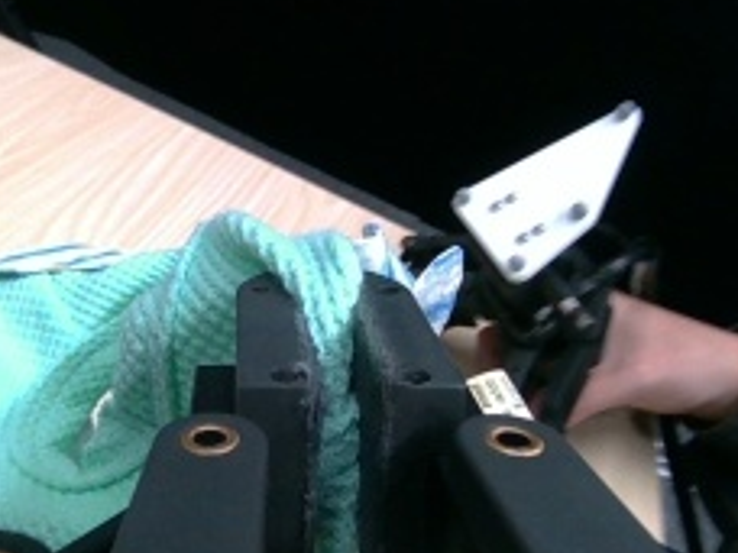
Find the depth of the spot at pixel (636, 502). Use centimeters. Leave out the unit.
40

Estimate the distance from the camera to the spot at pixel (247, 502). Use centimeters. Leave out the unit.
6

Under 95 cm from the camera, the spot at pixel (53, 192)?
Yes.

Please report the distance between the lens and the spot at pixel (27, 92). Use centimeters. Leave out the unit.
47

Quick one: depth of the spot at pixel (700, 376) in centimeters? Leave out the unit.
38

